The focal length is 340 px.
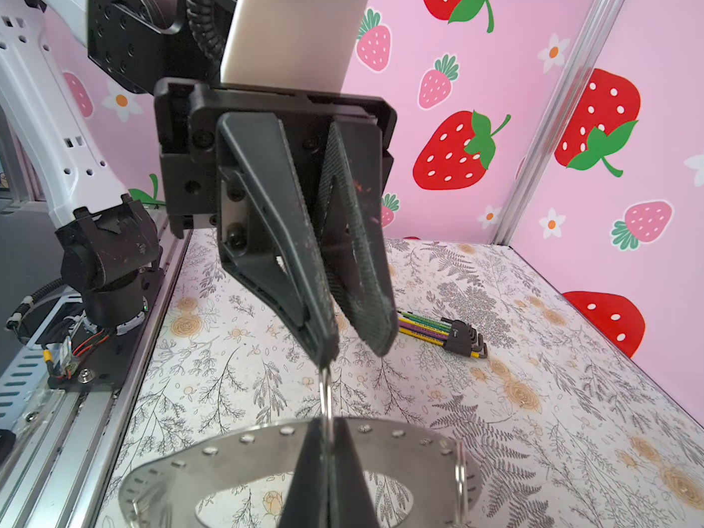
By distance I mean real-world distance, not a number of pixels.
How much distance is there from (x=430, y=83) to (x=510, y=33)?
0.169m

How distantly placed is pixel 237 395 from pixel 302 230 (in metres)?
0.335

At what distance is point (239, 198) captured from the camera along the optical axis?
0.127 metres

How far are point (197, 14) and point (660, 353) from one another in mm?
737

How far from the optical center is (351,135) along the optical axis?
126 millimetres

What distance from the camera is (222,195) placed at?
126mm

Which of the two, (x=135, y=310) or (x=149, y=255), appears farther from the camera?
(x=135, y=310)

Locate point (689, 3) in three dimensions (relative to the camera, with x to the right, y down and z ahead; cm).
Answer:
(51.7, -37.7, 53.9)

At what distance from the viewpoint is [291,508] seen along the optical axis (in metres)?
0.066

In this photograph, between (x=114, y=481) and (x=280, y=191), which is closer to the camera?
(x=280, y=191)

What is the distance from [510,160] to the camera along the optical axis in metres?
0.787

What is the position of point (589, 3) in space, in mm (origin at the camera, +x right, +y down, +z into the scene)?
(444, -462, 646)

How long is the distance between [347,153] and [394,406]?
35.6 cm

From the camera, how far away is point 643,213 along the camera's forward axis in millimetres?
598

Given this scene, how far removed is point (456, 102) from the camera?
0.689 meters

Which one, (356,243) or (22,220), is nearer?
(356,243)

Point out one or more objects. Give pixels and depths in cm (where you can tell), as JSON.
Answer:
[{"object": "keyring", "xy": [218, 455]}, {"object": "counter", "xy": [530, 424], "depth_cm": 43.8}]

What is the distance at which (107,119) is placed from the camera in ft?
1.877
